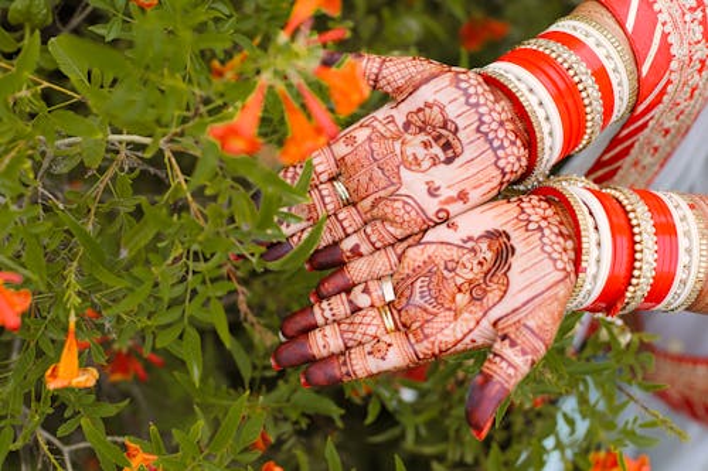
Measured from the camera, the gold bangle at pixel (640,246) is 72.5 centimeters away.
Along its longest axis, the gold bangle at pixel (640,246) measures 6.1 centimeters.
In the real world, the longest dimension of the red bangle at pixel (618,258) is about 6.3 centimeters.
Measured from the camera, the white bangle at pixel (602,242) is 72.7 centimeters away.
